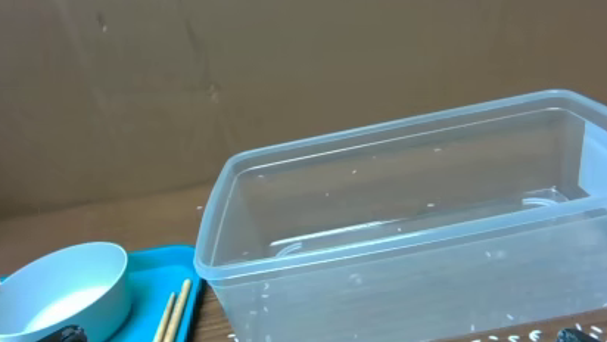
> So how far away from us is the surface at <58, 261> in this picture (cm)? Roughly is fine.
Roughly 46 cm.
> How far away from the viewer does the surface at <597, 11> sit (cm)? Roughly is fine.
The surface at <597, 11> sits about 54 cm away.
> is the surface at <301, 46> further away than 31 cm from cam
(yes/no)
Yes.
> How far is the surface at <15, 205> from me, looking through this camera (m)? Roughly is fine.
The camera is 0.70 m from the surface at <15, 205>.
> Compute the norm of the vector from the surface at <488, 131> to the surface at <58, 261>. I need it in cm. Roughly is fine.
It comes to 42 cm.
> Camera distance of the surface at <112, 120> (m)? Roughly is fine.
It's 0.63 m away.
